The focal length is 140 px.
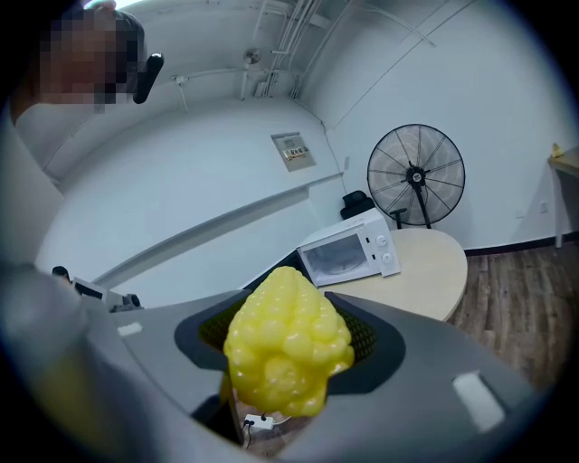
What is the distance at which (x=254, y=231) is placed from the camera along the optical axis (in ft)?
4.67

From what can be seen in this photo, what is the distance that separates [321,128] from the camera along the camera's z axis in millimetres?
1782

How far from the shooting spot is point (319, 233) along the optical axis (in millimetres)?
774

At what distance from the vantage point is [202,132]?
119.9cm

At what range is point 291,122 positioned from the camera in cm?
163.5

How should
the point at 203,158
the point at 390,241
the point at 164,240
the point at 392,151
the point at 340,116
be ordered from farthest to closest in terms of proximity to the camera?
the point at 340,116
the point at 203,158
the point at 164,240
the point at 392,151
the point at 390,241

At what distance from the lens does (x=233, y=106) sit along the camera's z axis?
1.37 m

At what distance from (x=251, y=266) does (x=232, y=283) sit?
256mm

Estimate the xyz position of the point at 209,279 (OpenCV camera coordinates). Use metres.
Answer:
(-0.802, 0.518, 1.193)

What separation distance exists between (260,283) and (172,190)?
129.9 cm

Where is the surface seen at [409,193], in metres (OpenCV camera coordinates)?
(0.963, -0.281, 0.880)

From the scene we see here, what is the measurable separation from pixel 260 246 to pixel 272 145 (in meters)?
1.19

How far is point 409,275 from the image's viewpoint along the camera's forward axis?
415 mm

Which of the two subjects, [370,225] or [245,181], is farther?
[245,181]

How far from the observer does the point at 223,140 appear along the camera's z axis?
1.28m

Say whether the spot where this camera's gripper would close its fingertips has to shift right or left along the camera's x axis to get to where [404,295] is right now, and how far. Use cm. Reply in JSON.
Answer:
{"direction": "right", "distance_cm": 38.9}

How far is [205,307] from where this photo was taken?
71 mm

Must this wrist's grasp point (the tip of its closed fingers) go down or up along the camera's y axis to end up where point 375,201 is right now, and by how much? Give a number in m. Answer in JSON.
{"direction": "up", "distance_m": 0.278}

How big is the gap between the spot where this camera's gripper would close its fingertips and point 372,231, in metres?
0.49

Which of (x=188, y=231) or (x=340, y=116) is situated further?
(x=340, y=116)

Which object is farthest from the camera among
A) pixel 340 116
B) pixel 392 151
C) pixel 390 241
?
pixel 340 116

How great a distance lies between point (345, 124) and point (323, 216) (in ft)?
4.22

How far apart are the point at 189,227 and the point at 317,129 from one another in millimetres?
2092

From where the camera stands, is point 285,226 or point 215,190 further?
point 285,226

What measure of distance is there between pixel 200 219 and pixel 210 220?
9.3cm

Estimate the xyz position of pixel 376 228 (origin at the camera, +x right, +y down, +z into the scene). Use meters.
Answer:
(0.325, 0.002, 0.463)

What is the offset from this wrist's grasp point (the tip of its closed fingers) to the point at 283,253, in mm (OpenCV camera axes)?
(-66, 234, 1386)
